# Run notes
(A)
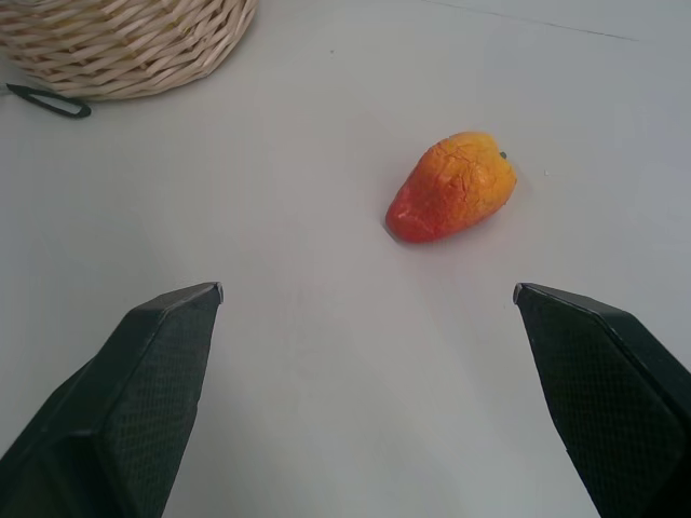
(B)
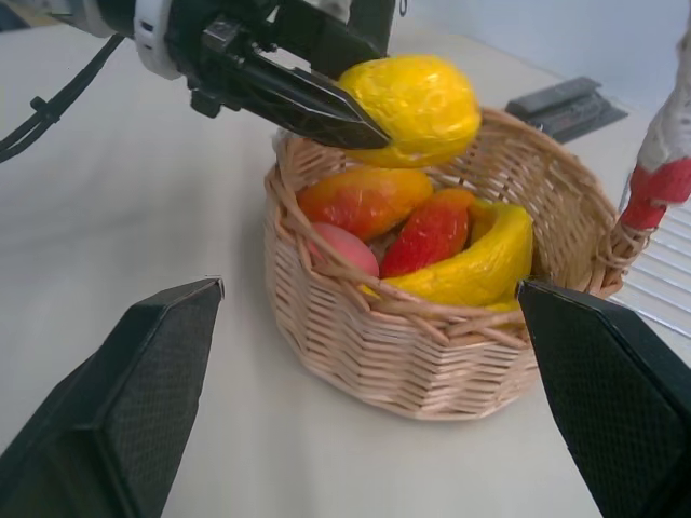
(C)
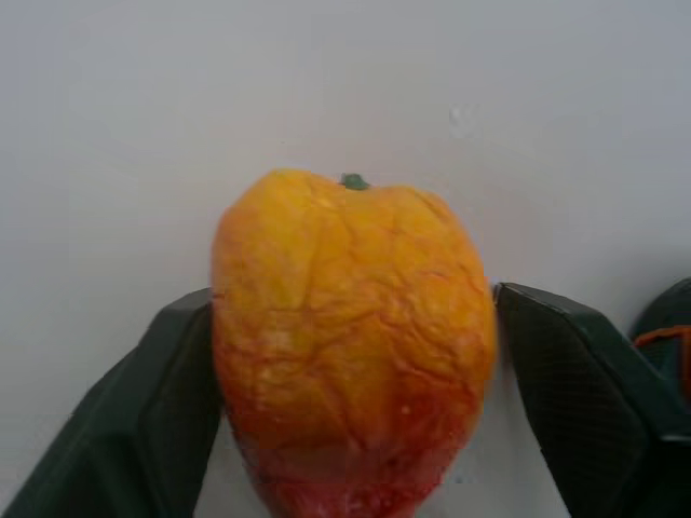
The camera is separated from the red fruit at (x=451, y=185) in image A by 0.21 meters.
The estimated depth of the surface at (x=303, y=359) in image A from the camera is 0.22 meters.
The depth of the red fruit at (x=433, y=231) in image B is 0.27 meters.
